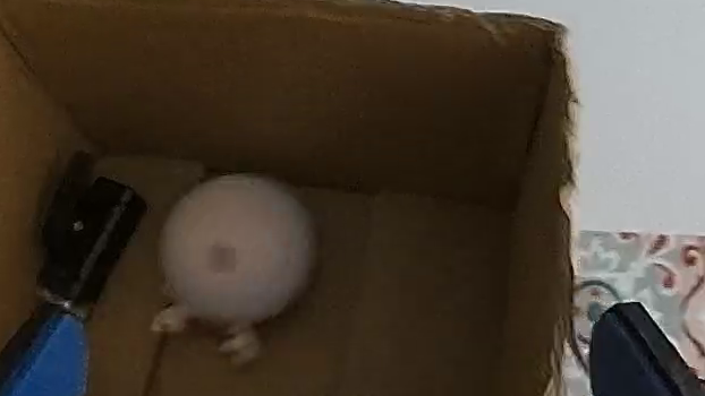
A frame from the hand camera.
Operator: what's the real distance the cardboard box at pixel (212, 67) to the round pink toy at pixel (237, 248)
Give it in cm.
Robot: As the crow flies, the cardboard box at pixel (212, 67) to the round pink toy at pixel (237, 248) is 8.4cm.
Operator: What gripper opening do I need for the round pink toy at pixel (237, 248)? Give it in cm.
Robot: The breadth of the round pink toy at pixel (237, 248) is about 7.0cm.
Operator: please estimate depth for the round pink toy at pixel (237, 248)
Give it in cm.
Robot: Looking through the camera, the round pink toy at pixel (237, 248) is about 30.3cm away.
